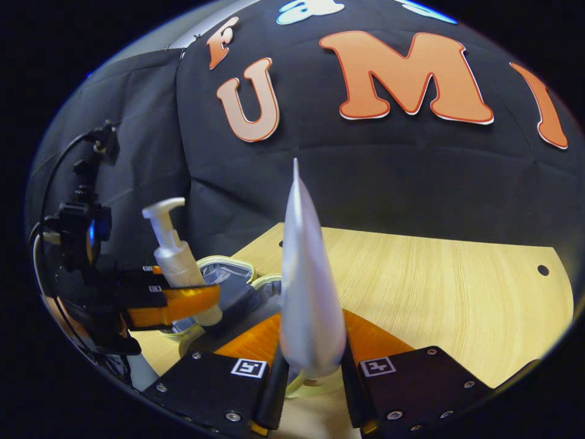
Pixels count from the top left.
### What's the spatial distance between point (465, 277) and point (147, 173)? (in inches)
48.4 inches

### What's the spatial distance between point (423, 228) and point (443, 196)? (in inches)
5.2 inches

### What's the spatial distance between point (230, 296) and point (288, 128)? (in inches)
20.5 inches

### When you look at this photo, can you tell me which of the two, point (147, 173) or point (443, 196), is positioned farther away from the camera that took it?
point (147, 173)

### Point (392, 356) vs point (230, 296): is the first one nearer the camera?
yep

